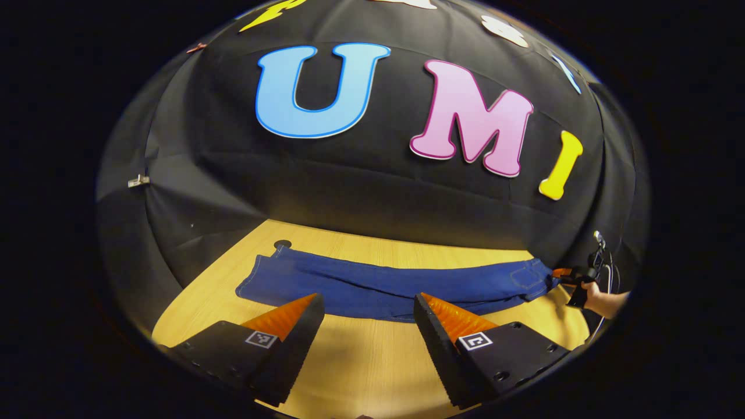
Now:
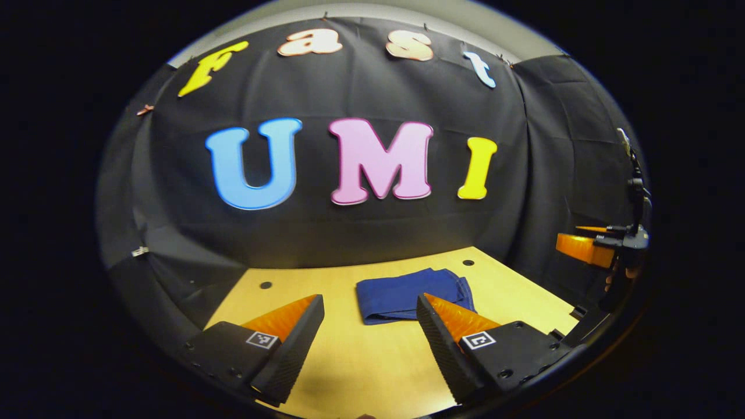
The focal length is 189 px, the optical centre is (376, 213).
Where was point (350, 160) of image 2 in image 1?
[444, 105]
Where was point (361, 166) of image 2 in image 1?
[455, 116]
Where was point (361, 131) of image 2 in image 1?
[462, 79]
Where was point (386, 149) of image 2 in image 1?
[487, 107]
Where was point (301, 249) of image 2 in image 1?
[343, 207]
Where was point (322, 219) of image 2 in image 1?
[387, 170]
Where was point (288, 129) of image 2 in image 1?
[372, 53]
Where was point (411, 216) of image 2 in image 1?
[489, 196]
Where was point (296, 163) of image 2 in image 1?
[375, 91]
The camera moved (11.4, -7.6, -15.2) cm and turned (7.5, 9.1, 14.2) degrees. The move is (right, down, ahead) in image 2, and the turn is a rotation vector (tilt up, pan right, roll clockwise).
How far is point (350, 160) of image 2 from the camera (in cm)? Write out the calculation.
Match in image 1: (444, 105)
Lens distortion: too large to triangulate
Depth by eye ~ 55.8 cm
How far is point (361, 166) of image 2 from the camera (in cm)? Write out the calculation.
Match in image 1: (455, 116)
Lens distortion: too large to triangulate
Depth by eye ~ 57.5 cm
